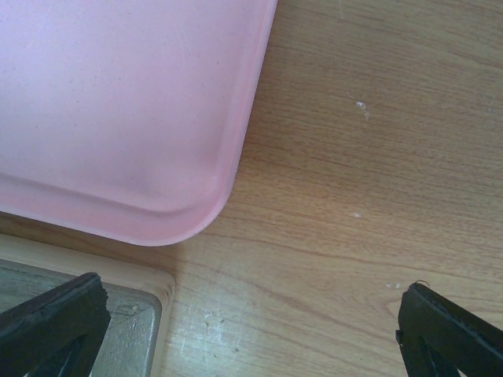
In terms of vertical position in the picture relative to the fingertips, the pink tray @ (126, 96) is further up.
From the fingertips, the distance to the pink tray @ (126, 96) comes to 0.097 meters.
